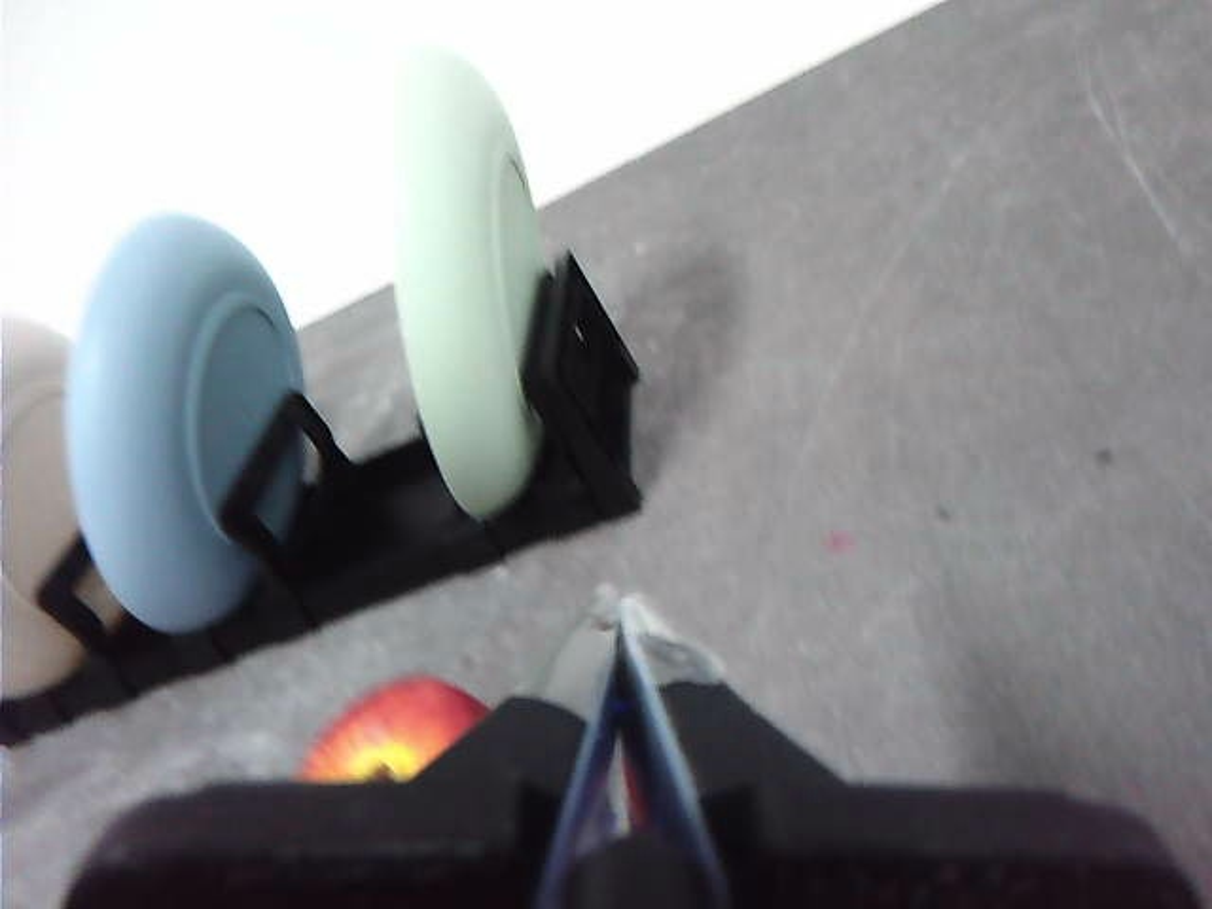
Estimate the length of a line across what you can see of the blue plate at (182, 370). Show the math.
Physical size ≈ 17.7 cm
Opposite edges: (127, 606), (222, 231)
Size in the image = sqrt((222 - 127)^2 + (606 - 231)^2) = 387 px
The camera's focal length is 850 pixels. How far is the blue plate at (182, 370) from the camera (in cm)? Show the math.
Depth = focal length * physical size / size in the image = 850 * 17.7 / 387 = 38.9 cm
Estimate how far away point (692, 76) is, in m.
0.705
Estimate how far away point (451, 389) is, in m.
0.299
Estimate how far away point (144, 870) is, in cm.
5.2
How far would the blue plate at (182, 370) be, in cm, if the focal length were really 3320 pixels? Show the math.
Depth = focal length * physical size / size in the image = 3320 * 17.7 / 387 = 151.8 cm
